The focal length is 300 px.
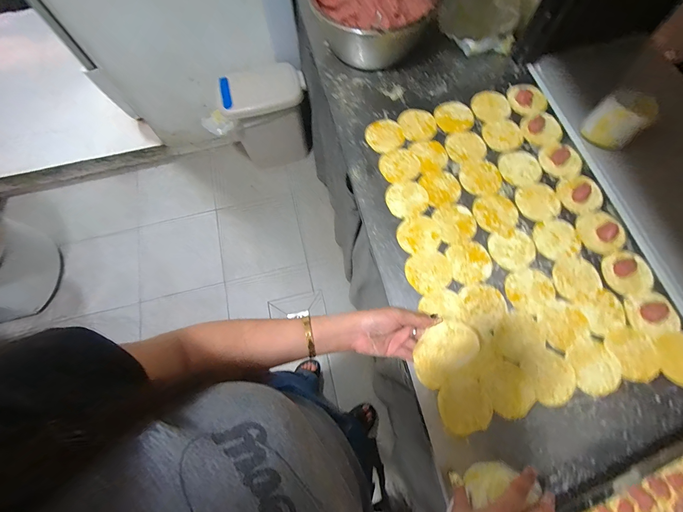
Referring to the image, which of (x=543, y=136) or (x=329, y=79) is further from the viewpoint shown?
(x=329, y=79)

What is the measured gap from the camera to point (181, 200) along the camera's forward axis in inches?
68.06

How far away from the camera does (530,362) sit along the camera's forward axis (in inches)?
19.67

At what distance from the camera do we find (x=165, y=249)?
146.5 cm

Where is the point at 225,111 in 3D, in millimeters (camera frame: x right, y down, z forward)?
(-461, -571, 1198)

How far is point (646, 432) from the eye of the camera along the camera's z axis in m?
0.464

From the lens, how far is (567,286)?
544mm

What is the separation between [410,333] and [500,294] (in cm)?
22.4

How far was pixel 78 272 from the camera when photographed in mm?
1366

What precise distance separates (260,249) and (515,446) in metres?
1.252

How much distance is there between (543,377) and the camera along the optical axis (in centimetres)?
49.1

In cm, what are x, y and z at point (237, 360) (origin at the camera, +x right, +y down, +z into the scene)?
(-11.8, 11.8, 34.4)

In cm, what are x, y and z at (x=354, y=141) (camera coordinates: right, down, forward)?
(2.9, -25.1, 66.2)

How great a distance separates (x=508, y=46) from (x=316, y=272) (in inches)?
40.51

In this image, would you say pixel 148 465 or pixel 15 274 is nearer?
pixel 148 465

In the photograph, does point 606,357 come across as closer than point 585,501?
No

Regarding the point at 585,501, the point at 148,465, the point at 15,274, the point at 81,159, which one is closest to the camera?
the point at 148,465

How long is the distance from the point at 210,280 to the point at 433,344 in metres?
1.254

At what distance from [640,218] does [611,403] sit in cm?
40.7

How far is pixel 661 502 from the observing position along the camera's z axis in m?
0.408

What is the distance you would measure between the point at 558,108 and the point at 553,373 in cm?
58.4

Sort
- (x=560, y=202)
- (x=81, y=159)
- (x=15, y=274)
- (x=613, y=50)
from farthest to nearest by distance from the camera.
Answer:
(x=81, y=159) > (x=15, y=274) > (x=613, y=50) > (x=560, y=202)

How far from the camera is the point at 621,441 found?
1.521 feet
